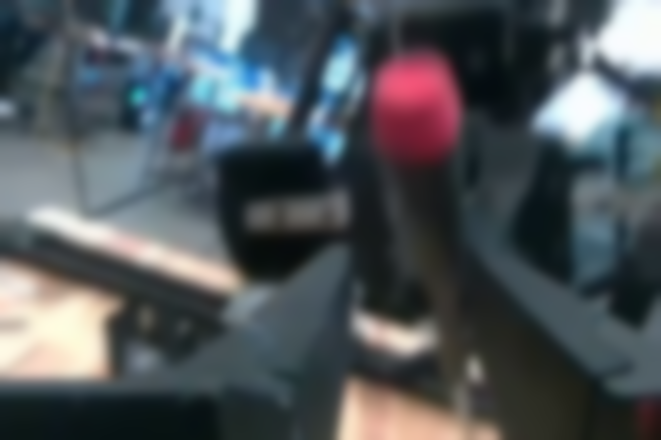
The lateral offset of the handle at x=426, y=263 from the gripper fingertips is 0.2 centimeters to the right.
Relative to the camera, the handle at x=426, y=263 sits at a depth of 11.3 centimeters.
